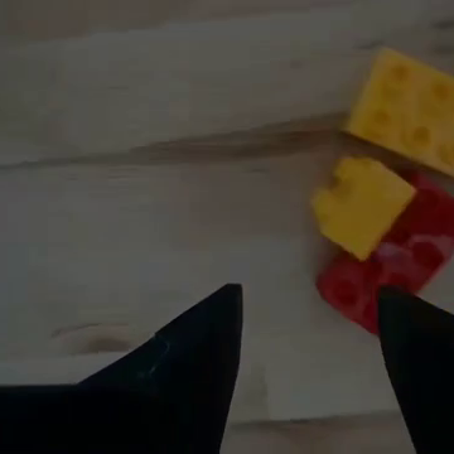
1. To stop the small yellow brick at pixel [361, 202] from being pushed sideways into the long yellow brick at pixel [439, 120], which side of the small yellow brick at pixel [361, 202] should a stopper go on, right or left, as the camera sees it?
Right
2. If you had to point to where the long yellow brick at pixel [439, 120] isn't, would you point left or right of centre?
Left
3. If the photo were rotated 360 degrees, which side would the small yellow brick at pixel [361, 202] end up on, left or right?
Right
